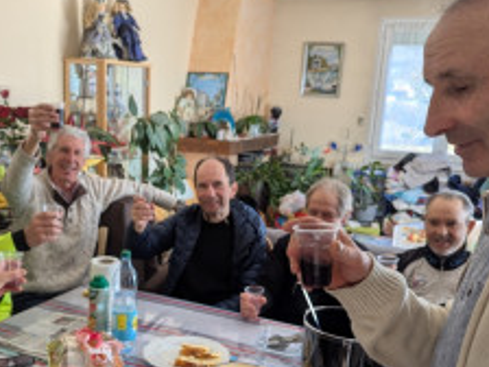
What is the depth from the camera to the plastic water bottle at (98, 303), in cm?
164.6
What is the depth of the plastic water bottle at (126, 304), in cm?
164.0
